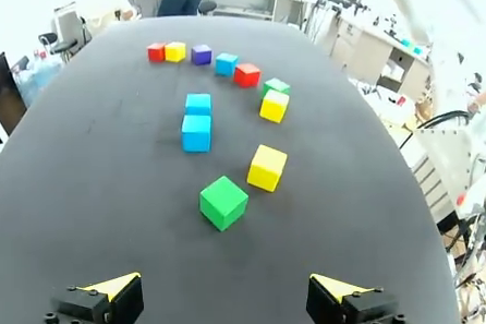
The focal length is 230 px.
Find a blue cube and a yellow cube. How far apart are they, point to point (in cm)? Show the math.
Blue cube: pixel (195, 126), depth ~ 24.2 cm
Yellow cube: pixel (268, 164), depth ~ 22.0 cm
Difference across the image ~ 8.7 cm
Depth difference = 24.2 - 22.0 = 2.2 cm
Straight-line distance = sqrt(difference across the image**2 + depth difference**2) = sqrt(8.7**2 + 2.2**2) = 9.0 cm
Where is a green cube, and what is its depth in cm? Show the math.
Pixel: (221, 200)
Opposite edges: (208, 217), (238, 187)
Apparent size = sqrt((238 - 208)**2 + (217 - 187)**2) = 42 px
True size ~ 3.8 cm
Distance from the camera = focal length * true size / apparent size = 230 * 3.8 / 42 = 20.8 cm
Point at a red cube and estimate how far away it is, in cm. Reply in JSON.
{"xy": [246, 76], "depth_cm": 33.2}
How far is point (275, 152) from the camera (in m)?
0.230
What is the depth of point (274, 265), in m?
0.194
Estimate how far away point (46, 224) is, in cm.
19.0
